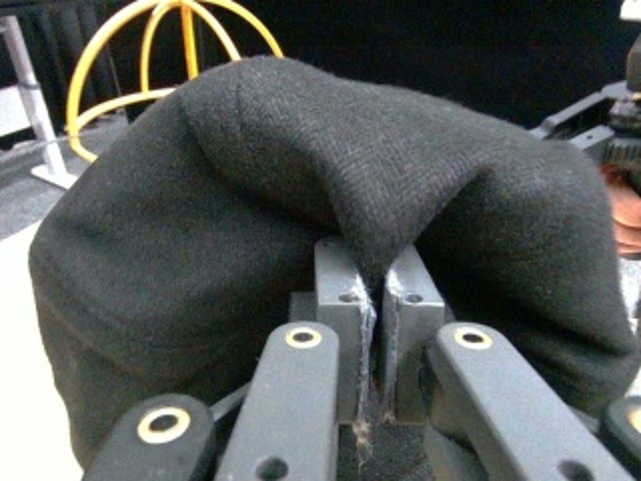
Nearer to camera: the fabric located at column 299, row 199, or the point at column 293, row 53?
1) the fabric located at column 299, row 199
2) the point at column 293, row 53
1
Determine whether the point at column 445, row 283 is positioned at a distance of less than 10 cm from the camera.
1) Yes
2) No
2
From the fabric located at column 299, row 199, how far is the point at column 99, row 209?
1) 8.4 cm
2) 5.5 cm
2
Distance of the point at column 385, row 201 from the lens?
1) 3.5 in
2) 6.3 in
1
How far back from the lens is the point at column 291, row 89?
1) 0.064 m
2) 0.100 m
2
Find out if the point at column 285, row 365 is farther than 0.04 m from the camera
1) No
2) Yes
2
